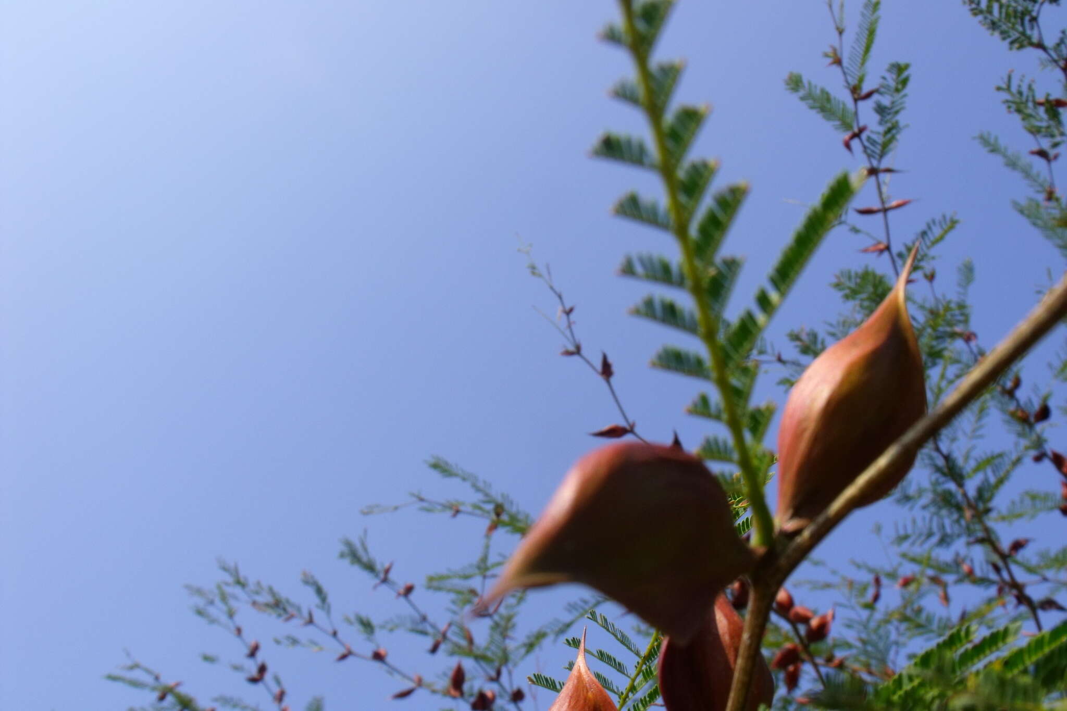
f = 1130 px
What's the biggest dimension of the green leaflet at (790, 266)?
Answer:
0.030 m
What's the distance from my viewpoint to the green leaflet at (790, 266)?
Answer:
0.152 m
